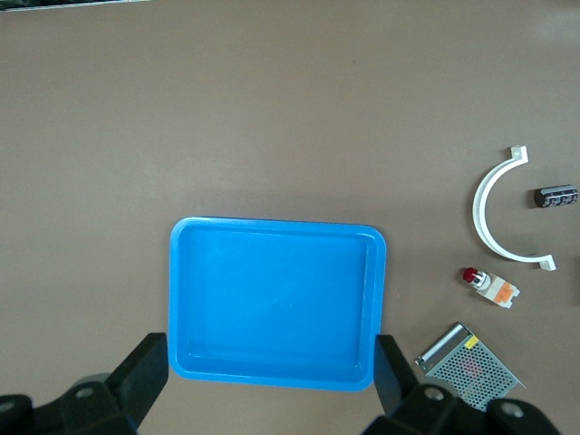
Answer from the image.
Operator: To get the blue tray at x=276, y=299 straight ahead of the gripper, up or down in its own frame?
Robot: down
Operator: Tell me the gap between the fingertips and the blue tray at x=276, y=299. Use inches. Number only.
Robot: 16
